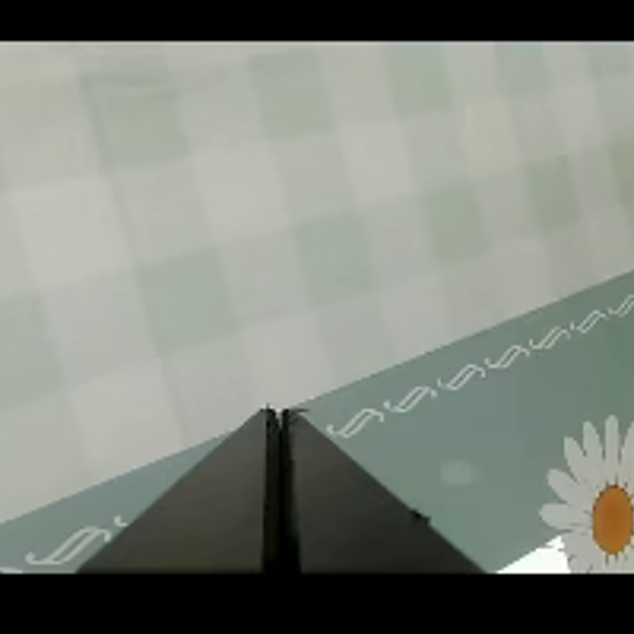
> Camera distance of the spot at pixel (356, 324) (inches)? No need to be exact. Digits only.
14
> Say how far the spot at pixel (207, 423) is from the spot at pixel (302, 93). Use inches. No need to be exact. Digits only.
6
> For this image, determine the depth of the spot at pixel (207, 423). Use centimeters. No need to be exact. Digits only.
32
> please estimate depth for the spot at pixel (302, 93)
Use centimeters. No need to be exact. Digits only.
35
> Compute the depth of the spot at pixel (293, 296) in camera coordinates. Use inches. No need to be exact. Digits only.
14
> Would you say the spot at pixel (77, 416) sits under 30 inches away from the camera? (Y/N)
Y.
